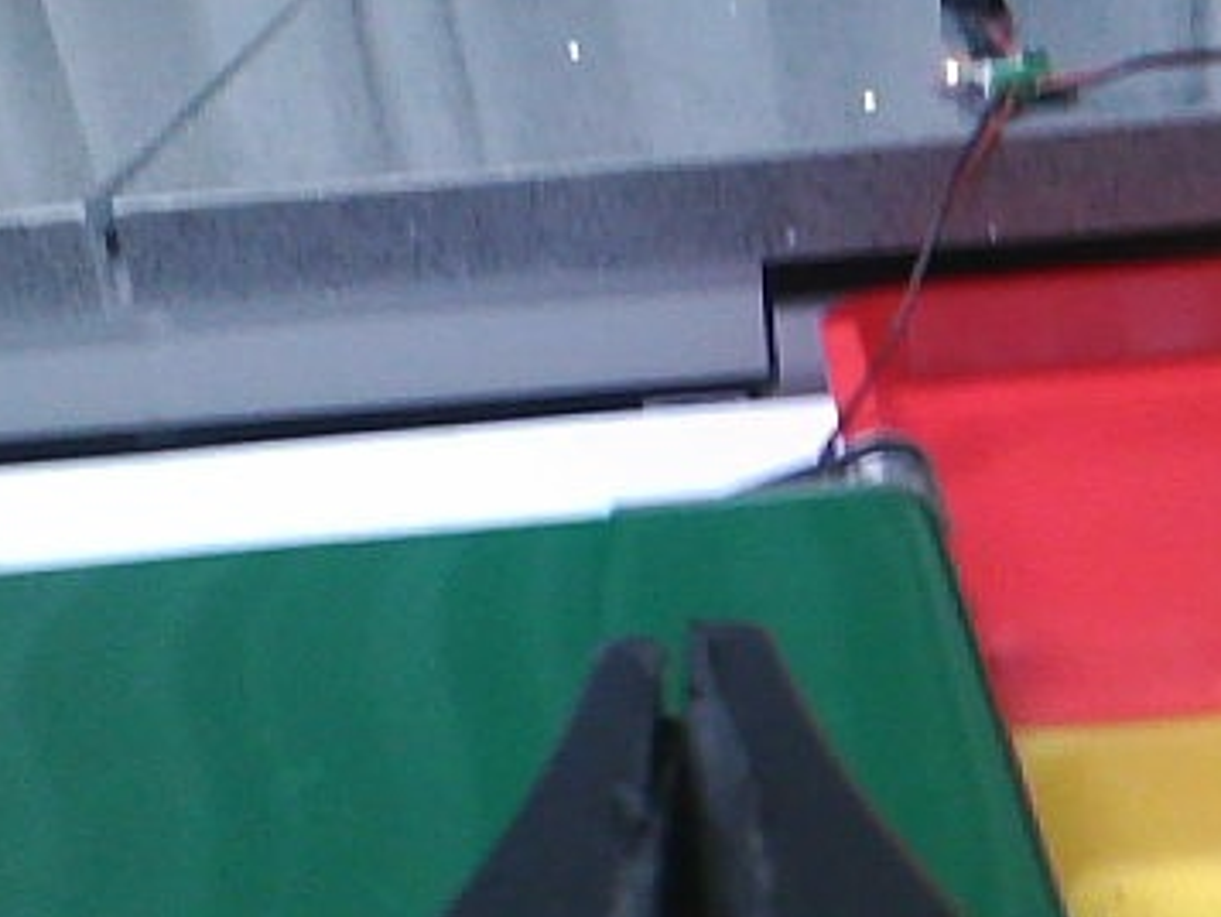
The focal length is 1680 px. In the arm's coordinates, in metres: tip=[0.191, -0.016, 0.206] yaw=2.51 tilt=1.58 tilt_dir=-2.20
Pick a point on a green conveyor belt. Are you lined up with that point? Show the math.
Green conveyor belt: pixel (138, 798)
Where the gripper would land if it went straight down: below the picture
Gap right in the picture ≈ -0.117 m
Gap up in the picture ≈ 0.170 m
Picture right, in the arm's axes = (cos(yaw), sin(yaw)) = (cos(2.51), sin(2.51)) = (-0.807, 0.590)
Picture up, in the arm's axes = (-sin(yaw), cos(yaw)) = (-0.590, -0.807)
Move = gap right × picture right + gap up × picture up = -0.117 × (-0.807, 0.590) + 0.170 × (-0.590, -0.807) = (-0.006, -0.206) m
Goal = tip + move = (0.191, -0.016) + (-0.006, -0.206) = (0.185, -0.222) m
Length of the move = √((-0.006)² + (-0.206)²) = 0.206 m
Lined up (within 0.02 m)? 0.206 ≥ 0.02, so no
